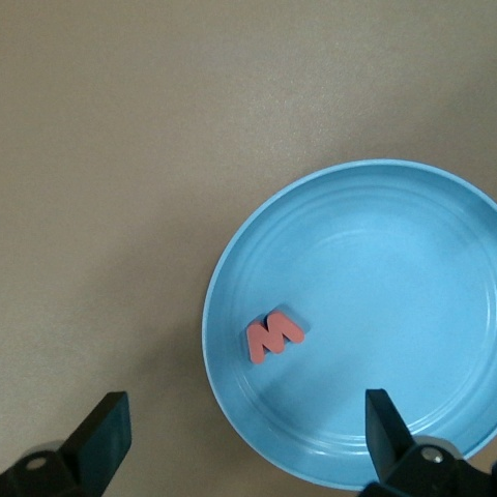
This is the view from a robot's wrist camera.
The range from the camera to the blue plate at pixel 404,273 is 25 cm.
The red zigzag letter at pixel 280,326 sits 8 cm from the gripper's fingertips.
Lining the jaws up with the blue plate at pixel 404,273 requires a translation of 9 cm right and 4 cm up.
